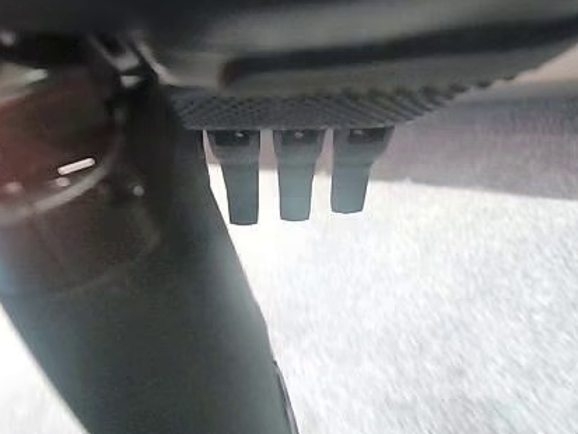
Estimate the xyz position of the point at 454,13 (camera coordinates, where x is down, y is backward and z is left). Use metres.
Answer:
(-0.025, -0.056, -0.020)

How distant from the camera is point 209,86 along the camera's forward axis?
0.064m

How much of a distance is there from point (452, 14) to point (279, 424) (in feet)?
0.278

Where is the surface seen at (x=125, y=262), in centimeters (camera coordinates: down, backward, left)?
(0.7, -6.5, 2.6)

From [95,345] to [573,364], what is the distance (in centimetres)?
47.1

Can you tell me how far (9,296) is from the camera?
62 mm

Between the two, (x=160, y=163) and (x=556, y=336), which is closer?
(x=160, y=163)

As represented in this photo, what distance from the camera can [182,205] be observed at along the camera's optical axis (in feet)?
0.227

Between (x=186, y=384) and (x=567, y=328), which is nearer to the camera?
(x=186, y=384)

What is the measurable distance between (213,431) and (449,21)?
3.14 inches

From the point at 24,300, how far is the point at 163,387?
29 millimetres

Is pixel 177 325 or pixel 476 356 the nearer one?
pixel 177 325

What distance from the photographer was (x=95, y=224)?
61 millimetres

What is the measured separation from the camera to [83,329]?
0.067m

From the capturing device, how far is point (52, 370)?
69 mm

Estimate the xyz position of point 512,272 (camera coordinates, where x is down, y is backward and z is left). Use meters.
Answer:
(0.066, -0.509, -0.259)

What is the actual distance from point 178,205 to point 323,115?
32 millimetres

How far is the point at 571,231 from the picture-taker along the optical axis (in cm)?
50.8

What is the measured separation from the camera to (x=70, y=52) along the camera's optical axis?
5.6 cm

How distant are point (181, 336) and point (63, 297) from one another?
21 mm

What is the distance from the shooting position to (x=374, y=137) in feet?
0.399
